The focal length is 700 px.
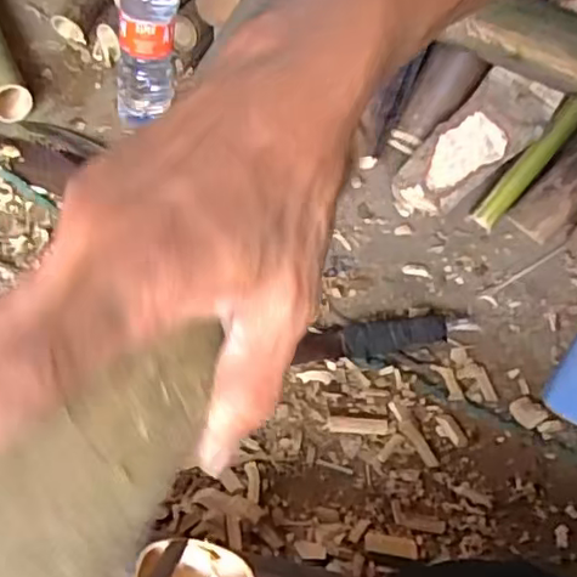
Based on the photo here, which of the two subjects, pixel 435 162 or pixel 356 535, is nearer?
pixel 356 535

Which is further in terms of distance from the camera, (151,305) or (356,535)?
(356,535)

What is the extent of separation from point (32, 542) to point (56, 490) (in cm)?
1.5

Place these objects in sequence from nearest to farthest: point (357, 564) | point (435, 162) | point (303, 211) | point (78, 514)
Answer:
point (78, 514), point (303, 211), point (357, 564), point (435, 162)

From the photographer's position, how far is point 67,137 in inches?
34.65

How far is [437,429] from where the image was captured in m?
0.65

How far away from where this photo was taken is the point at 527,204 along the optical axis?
0.80m

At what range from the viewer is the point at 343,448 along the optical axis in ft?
2.04

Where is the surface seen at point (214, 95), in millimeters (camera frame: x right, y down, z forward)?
(-26, -65, 236)

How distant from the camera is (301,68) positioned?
0.782 feet

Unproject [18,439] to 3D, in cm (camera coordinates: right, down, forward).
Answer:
(-7.0, 3.9, 17.3)

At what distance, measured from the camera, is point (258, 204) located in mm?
216

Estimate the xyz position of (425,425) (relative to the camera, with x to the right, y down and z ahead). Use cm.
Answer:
(12.1, 12.5, 64.9)

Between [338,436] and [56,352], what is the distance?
47.1 cm

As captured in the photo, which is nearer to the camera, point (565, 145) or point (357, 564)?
point (357, 564)

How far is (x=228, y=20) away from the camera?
96.5cm

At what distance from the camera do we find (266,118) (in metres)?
0.23

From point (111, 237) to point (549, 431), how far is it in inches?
21.96

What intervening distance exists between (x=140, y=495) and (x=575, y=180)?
2.318ft

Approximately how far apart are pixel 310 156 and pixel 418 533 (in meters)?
0.43

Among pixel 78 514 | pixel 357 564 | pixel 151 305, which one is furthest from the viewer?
pixel 357 564

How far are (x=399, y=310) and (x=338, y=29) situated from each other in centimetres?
51.1

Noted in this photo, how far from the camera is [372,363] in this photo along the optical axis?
2.243ft
